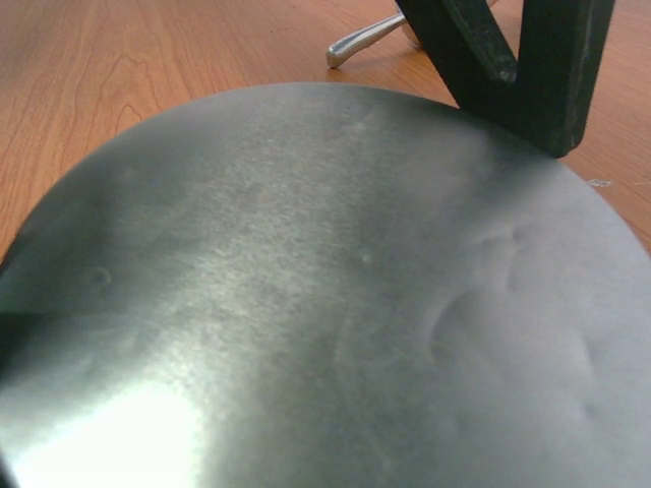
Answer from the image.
Which way should I jog the tool to line it up with the shiny curved handle, left or right? Return JSON. Answer: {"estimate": "right"}
